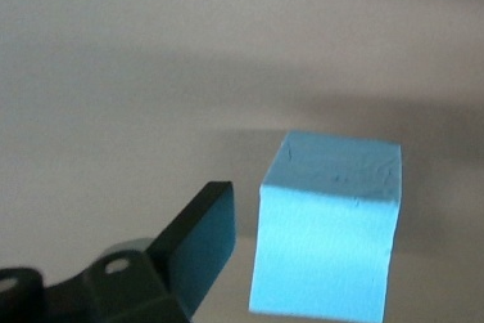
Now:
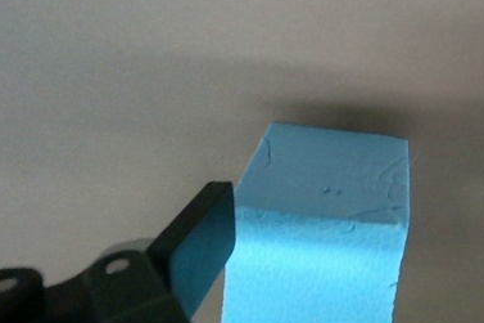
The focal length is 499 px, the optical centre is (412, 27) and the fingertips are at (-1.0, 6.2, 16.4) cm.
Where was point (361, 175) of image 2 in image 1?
[363, 169]
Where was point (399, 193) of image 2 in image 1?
[394, 182]
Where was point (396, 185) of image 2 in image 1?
[391, 176]
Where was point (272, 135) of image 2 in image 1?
[292, 140]
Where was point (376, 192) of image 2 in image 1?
[376, 180]
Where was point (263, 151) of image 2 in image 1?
[285, 150]
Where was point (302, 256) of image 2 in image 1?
[317, 227]
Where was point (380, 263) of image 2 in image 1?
[378, 233]
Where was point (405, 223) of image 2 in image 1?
[397, 203]
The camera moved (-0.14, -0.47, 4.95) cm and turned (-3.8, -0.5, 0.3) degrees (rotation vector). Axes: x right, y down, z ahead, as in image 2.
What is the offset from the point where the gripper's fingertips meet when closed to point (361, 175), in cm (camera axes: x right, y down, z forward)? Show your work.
In image 1: (363, 169)
Lens distortion: small
With the camera's turn undone = (363, 169) rotated by (3.8, 0.5, -0.3) degrees = (369, 134)
Parallax in y = 134 - 175 = -41 px
Pixels from centre = 134 - 27 = 107 px
Depth = (focal length · move down - pixels from centre · move ahead) / parallax = (499 · (-0.47) - 107 · 4.95) / (-41) = (-234.53 - 529.65) / (-41) = -764.18 / (-41) = 18.6 cm
Right of the camera = (x - centre x) · depth / focal length = (361 - 412) · 18.6 / 499 = -1.9 cm
Down from the camera = (y - centre y) · depth / focal length = (175 - 27) · 18.6 / 499 = 5.5 cm
Offset = (right, down, depth) - fingertips = (-1.9, 5.5, 18.6) - (-1.0, 6.2, 16.4) = (-0.9, -0.7, 2.2) cm
Would the fingertips close on that exact spot? no
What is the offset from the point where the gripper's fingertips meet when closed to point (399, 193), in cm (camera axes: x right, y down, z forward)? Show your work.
In image 1: (394, 182)
Lens distortion: small
With the camera's turn undone = (394, 182) rotated by (3.8, 0.5, -0.3) degrees = (399, 146)
Parallax in y = 146 - 193 = -47 px
Pixels from centre = 146 - 27 = 119 px
Depth = (focal length · move down - pixels from centre · move ahead) / parallax = (499 · (-0.47) - 119 · 4.95) / (-47) = (-234.53 - 589.05) / (-47) = -823.58 / (-47) = 17.5 cm
Right of the camera = (x - centre x) · depth / focal length = (399 - 412) · 17.5 / 499 = -0.5 cm
Down from the camera = (y - centre y) · depth / focal length = (193 - 27) · 17.5 / 499 = 5.8 cm
Offset = (right, down, depth) - fingertips = (-0.5, 5.8, 17.5) - (-1.0, 6.2, 16.4) = (0.5, -0.4, 1.1) cm
Would the fingertips close on that exact spot? maybe
